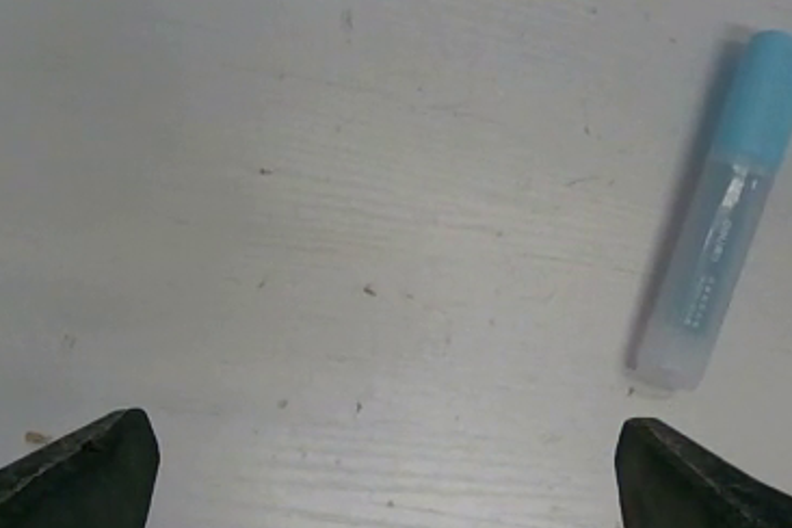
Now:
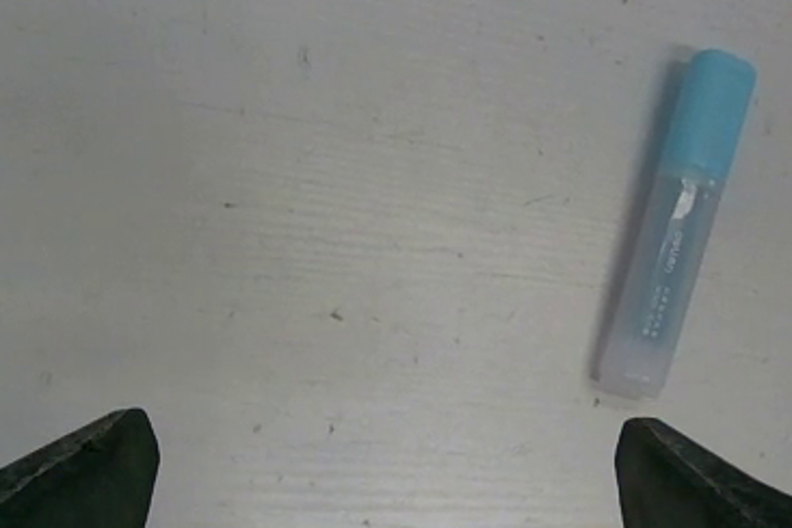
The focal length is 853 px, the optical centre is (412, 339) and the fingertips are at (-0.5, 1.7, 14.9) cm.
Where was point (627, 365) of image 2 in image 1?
[665, 355]
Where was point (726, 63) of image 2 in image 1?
[785, 46]
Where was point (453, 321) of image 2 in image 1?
[488, 301]
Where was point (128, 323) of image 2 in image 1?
[155, 289]
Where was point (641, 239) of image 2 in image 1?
[687, 225]
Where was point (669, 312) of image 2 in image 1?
[712, 303]
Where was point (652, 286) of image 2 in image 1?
[696, 276]
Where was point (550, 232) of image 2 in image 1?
[593, 214]
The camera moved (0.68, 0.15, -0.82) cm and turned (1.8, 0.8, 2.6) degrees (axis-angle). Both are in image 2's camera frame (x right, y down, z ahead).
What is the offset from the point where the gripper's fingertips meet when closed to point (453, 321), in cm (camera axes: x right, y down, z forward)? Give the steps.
Same point in image 1: (488, 301)
Lens distortion: small
With the camera's turn undone = (488, 301) rotated by (-1.8, -0.8, -2.6) degrees = (475, 325)
Shift in x = 475 - 453 = 22 px
Pixels from centre = 475 - 412 = 63 px
Depth = (focal length * move right - pixels from centre * move ahead) / shift = (853 * 0.68 - 63 * (-0.82)) / 22 = (580.04 - (-51.66)) / 22 = 631.7 / 22 = 28.7 cm
Right of the camera = (x - centre x) * depth / focal length = (453 - 412) * 28.7 / 853 = 1.4 cm
Down from the camera = (y - centre y) * depth / focal length = (321 - 339) * 28.7 / 853 = -0.6 cm
From the fingertips = (right, down, depth) - fingertips = (1.4, -0.6, 28.7) - (-0.5, 1.7, 14.9) = (1.9, -2.3, 13.8) cm
Between the fingers? no
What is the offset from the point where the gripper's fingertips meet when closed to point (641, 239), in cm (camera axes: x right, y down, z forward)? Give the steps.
Same point in image 1: (687, 225)
Lens distortion: small
With the camera's turn undone = (687, 225) rotated by (-1.8, -0.8, -2.6) degrees = (668, 241)
Shift in x = 668 - 641 = 27 px
Pixels from centre = 668 - 412 = 256 px
Depth = (focal length * move right - pixels from centre * move ahead) / shift = (853 * 0.68 - 256 * (-0.82)) / 27 = (580.04 - (-209.92)) / 27 = 789.96 / 27 = 29.3 cm
Right of the camera = (x - centre x) * depth / focal length = (641 - 412) * 29.3 / 853 = 7.9 cm
Down from the camera = (y - centre y) * depth / focal length = (239 - 339) * 29.3 / 853 = -3.4 cm
From the fingertips = (right, down, depth) - fingertips = (7.9, -3.4, 29.3) - (-0.5, 1.7, 14.9) = (8.4, -5.1, 14.4) cm
Between the fingers? no
